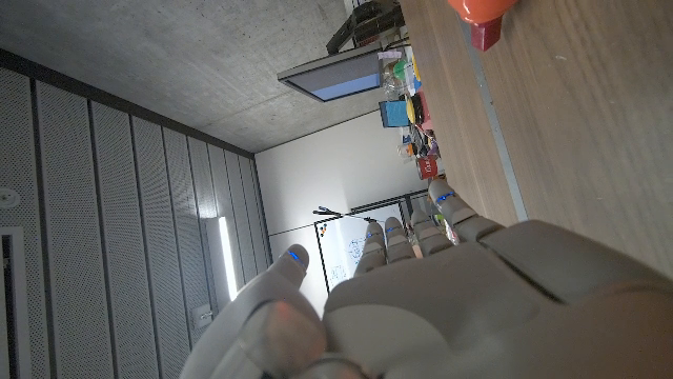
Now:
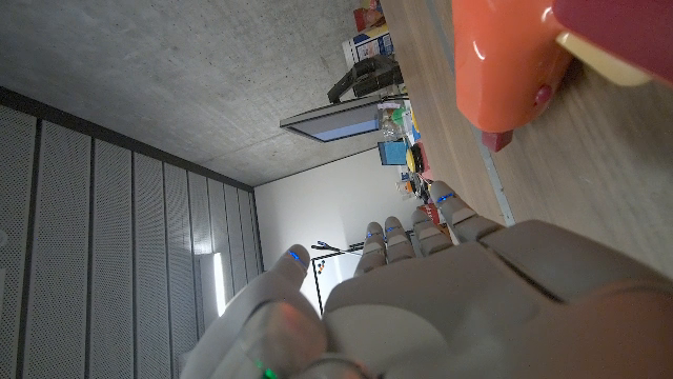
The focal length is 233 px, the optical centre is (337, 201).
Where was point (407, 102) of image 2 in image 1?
[409, 50]
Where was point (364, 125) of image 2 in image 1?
[364, 81]
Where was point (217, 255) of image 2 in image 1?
[222, 219]
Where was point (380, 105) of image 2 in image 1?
[380, 54]
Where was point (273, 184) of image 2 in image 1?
[274, 150]
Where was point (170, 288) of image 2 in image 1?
[180, 249]
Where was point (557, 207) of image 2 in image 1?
[537, 99]
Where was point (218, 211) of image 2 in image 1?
[220, 176]
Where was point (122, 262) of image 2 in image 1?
[131, 224]
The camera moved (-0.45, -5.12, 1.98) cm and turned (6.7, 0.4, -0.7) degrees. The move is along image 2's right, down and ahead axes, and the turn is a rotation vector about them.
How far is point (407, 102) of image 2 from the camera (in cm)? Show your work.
In image 1: (409, 50)
Lens distortion: small, but non-square pixels can throw off triangulation
Depth ≈ 97.0 cm
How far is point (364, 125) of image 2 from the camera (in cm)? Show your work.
In image 1: (364, 81)
Lens distortion: small, but non-square pixels can throw off triangulation
Depth ≈ 116.9 cm
